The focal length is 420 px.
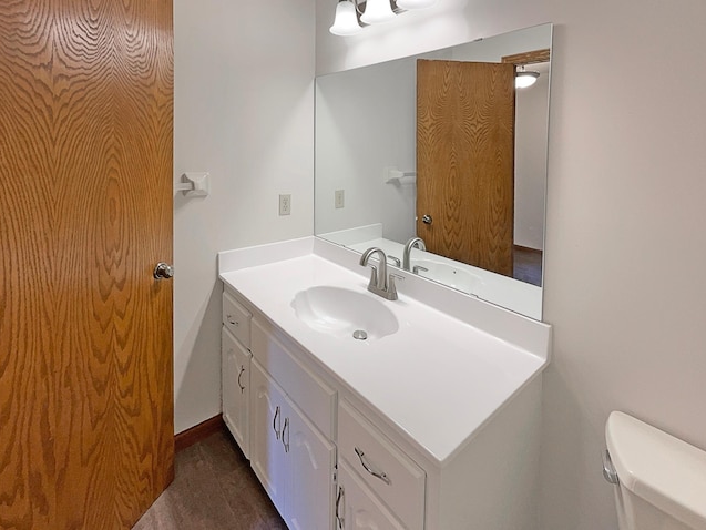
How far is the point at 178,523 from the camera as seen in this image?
1533 millimetres

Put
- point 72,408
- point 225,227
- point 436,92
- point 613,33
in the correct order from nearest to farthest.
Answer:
point 613,33 < point 72,408 < point 436,92 < point 225,227

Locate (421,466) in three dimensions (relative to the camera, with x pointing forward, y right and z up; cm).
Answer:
(86, 14, -41)

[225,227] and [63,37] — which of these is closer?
[63,37]

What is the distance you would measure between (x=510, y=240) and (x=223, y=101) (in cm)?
130

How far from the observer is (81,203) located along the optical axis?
1.16 m

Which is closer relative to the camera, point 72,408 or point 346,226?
point 72,408

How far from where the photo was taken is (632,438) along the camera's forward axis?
974mm

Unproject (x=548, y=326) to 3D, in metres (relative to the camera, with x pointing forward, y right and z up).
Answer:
(1.19, 0.55, -0.17)

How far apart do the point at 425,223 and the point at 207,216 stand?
932 mm

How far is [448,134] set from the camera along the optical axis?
1522 millimetres

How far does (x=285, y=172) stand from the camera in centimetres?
204

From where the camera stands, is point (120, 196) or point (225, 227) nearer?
point (120, 196)

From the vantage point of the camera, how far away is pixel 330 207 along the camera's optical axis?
2.12 metres

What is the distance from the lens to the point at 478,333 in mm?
1345

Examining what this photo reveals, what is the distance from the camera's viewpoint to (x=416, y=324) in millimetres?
1412

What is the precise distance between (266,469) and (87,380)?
0.70 meters

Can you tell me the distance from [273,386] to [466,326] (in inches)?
27.1

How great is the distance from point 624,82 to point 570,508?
1.15 meters

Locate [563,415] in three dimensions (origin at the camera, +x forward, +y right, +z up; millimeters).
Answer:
(1200, 600, -428)

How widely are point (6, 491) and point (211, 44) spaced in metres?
1.64

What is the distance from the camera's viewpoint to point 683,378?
3.15 ft

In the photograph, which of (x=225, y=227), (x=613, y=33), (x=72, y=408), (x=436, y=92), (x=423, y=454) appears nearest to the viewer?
(x=423, y=454)
